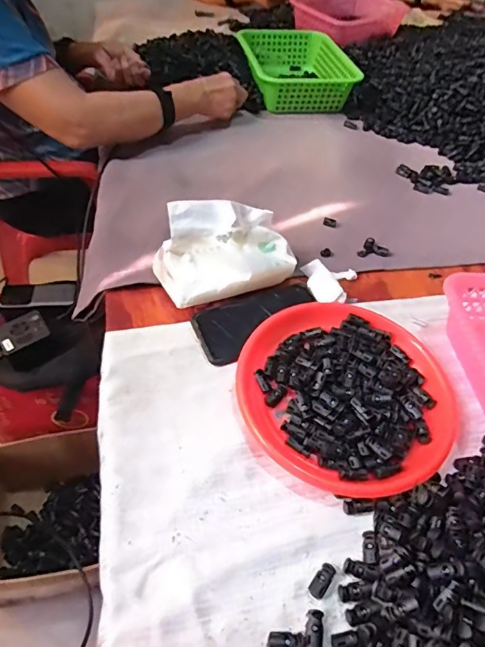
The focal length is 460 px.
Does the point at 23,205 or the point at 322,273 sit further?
the point at 23,205

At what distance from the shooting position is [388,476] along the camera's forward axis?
437mm

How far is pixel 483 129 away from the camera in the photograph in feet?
2.820

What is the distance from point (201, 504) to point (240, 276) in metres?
0.261

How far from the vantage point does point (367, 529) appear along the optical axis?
0.411 metres

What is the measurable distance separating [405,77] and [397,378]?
32.35 inches

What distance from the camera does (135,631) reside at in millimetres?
353

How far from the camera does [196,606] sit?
1.200ft

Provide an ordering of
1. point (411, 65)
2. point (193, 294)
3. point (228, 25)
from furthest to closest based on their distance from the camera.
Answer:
1. point (228, 25)
2. point (411, 65)
3. point (193, 294)

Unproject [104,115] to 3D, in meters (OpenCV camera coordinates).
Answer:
(-0.214, -0.323, 0.712)

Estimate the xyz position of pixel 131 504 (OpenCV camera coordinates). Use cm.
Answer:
(-10.0, 16.3, 41.4)

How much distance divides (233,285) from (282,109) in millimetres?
548

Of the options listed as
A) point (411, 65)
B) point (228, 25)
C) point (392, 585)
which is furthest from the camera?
point (228, 25)

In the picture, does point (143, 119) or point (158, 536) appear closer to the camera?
point (158, 536)

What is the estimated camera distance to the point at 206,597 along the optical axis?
37.1cm

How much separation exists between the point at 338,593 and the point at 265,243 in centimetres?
38.9

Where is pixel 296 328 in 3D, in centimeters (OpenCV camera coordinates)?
(6.3, 0.5, 54.0)

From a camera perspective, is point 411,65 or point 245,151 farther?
point 411,65

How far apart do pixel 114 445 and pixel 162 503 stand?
7.6 centimetres

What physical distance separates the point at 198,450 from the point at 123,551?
0.361 ft

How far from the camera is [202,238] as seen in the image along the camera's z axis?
547mm

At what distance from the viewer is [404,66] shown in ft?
3.462

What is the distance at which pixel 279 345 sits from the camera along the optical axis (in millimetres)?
530
